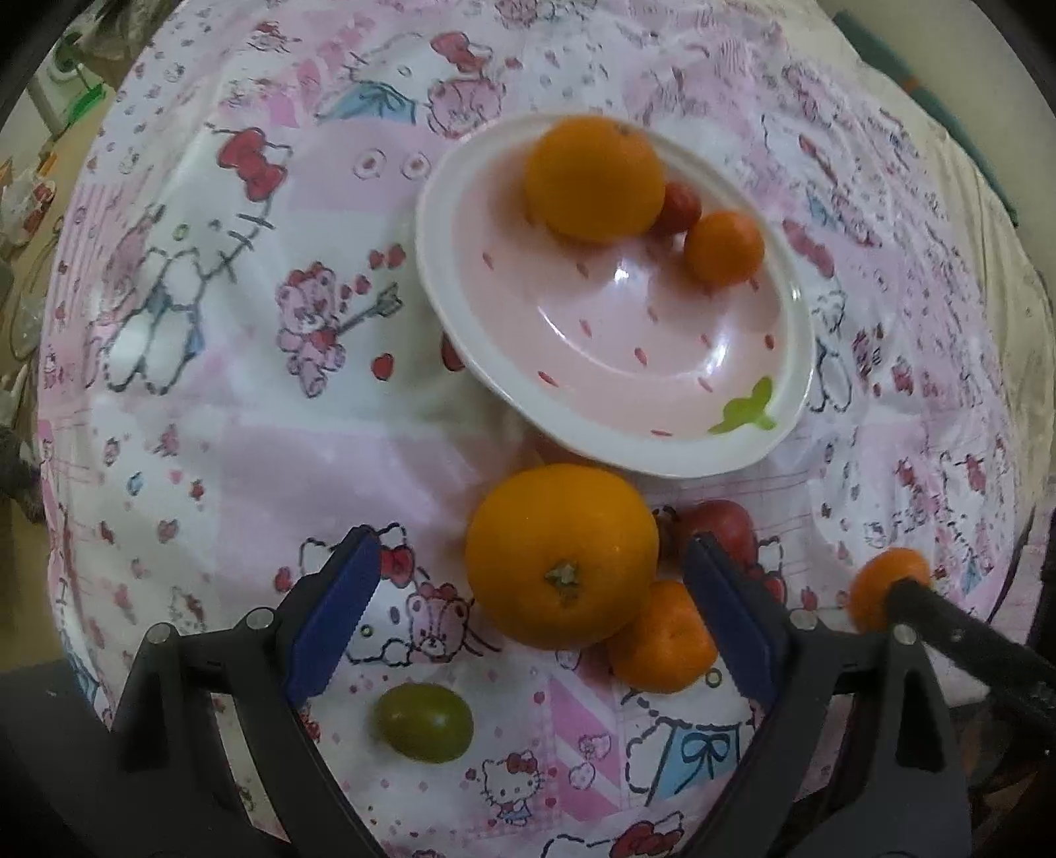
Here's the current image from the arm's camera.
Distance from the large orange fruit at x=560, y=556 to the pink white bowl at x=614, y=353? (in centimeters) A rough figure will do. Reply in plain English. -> Just about 10cm.
